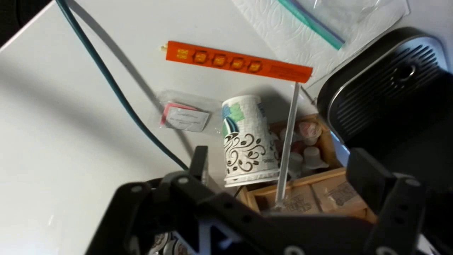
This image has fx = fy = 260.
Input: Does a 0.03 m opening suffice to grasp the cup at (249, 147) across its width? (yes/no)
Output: No.
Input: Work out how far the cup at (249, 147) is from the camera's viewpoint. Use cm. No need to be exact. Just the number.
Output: 35
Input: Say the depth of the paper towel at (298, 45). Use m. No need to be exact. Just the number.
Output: 0.38
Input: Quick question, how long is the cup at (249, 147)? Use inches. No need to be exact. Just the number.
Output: 5
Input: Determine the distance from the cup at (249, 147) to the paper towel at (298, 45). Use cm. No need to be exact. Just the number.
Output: 17
